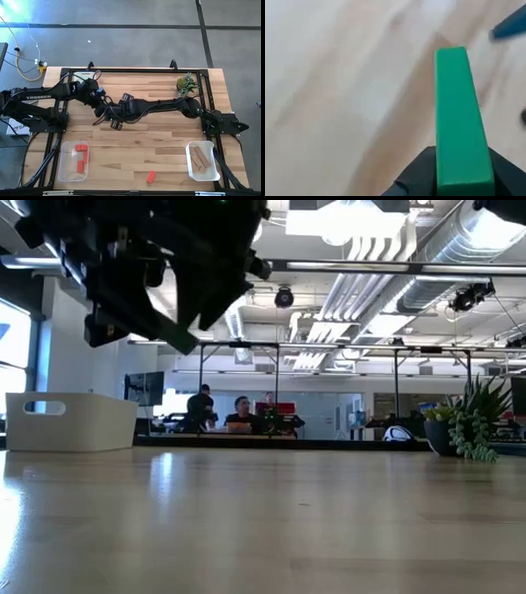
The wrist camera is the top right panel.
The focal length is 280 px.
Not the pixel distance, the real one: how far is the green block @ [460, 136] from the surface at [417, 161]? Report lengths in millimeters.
16 mm

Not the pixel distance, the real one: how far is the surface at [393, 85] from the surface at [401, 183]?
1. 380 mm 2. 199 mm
2

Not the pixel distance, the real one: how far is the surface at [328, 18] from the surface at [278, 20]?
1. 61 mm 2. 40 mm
2

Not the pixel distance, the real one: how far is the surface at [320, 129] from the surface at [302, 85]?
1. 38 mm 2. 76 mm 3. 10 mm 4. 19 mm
1

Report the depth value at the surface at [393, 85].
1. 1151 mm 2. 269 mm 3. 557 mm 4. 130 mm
2

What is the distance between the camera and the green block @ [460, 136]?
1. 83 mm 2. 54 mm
1

